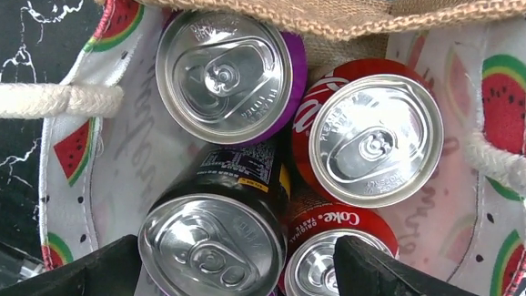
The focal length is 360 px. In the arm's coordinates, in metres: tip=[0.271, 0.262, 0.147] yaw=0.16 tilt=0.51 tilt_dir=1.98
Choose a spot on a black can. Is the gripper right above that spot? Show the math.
Black can: pixel (213, 236)
Going straight down, the gripper lands at: (237, 241)
Error right in the picture ≈ -0.007 m
Error up in the picture ≈ 0.009 m
Picture right, in the arm's axes = (cos(yaw), sin(yaw)) = (cos(0.16), sin(0.16)) = (0.987, 0.159)
Picture up, in the arm's axes = (-sin(yaw), cos(yaw)) = (-0.159, 0.987)
Move = error right * picture right + error up * picture up = -0.007 * (0.987, 0.159) + 0.009 * (-0.159, 0.987) = (-0.008, 0.008) m
New position = tip + move = (0.271, 0.262) + (-0.008, 0.008) = (0.263, 0.270) m
Distance to move = sqrt((-0.008)^2 + 0.008^2) = 0.011 m
Lined up (within 0.02 m)? 0.011 < 0.02, so yes
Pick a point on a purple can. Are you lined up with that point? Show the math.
Purple can: pixel (231, 74)
Going straight down, the gripper lands at: (237, 241)
Error right in the picture ≈ -0.004 m
Error up in the picture ≈ 0.064 m
Picture right, in the arm's axes = (cos(yaw), sin(yaw)) = (cos(0.16), sin(0.16)) = (0.987, 0.159)
Picture up, in the arm's axes = (-sin(yaw), cos(yaw)) = (-0.159, 0.987)
Move = error right * picture right + error up * picture up = -0.004 * (0.987, 0.159) + 0.064 * (-0.159, 0.987) = (-0.014, 0.063) m
New position = tip + move = (0.271, 0.262) + (-0.014, 0.063) = (0.257, 0.325) m
Distance to move = sqrt((-0.014)^2 + 0.063^2) = 0.065 m
Lined up (within 0.02 m)? 0.065 >= 0.02, so no
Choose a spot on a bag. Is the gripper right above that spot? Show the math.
Bag: pixel (112, 154)
Going straight down, the gripper lands at: (237, 241)
Error right in the picture ≈ -0.063 m
Error up in the picture ≈ 0.027 m
Picture right, in the arm's axes = (cos(yaw), sin(yaw)) = (cos(0.16), sin(0.16)) = (0.987, 0.159)
Picture up, in the arm's axes = (-sin(yaw), cos(yaw)) = (-0.159, 0.987)
Move = error right * picture right + error up * picture up = -0.063 * (0.987, 0.159) + 0.027 * (-0.159, 0.987) = (-0.066, 0.017) m
New position = tip + move = (0.271, 0.262) + (-0.066, 0.017) = (0.205, 0.279) m
Distance to move = sqrt((-0.066)^2 + 0.017^2) = 0.068 m
Lined up (within 0.02 m)? 0.068 >= 0.02, so no
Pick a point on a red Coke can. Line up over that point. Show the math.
Red Coke can: pixel (320, 220)
Going straight down, the gripper lands at: (237, 241)
Error right in the picture ≈ 0.035 m
Error up in the picture ≈ -0.001 m
Picture right, in the arm's axes = (cos(yaw), sin(yaw)) = (cos(0.16), sin(0.16)) = (0.987, 0.159)
Picture up, in the arm's axes = (-sin(yaw), cos(yaw)) = (-0.159, 0.987)
Move = error right * picture right + error up * picture up = 0.035 * (0.987, 0.159) + (-0.001) * (-0.159, 0.987) = (0.035, 0.005) m
New position = tip + move = (0.271, 0.262) + (0.035, 0.005) = (0.306, 0.267) m
Distance to move = sqrt(0.035^2 + 0.005^2) = 0.035 m
Lined up before the move (within 0.02 m)? 0.035 >= 0.02, so no
